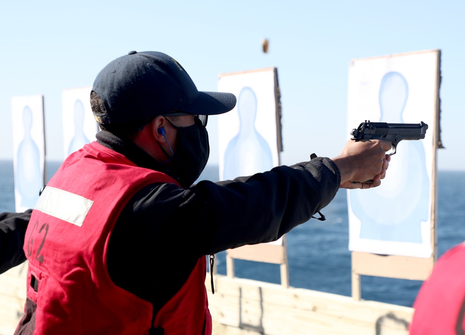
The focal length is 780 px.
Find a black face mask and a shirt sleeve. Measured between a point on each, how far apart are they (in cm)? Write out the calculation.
Black face mask: at (189, 154), depth ≈ 158.0 cm
Shirt sleeve: at (209, 222), depth ≈ 135.7 cm
Gap in the image plane ≈ 13.2 cm
Depth gap = 158.0 − 135.7 = 22.3 cm
Distance = √(gap in the image plane² + depth gap²) = √(13.2² + 22.3²) = 25.9 cm
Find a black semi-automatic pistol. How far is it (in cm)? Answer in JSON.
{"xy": [390, 132], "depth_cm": 198.0}
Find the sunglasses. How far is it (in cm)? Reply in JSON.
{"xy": [195, 119], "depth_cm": 159.3}
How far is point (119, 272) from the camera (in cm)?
136.4
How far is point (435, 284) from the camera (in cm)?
102.4
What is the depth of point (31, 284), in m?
1.501
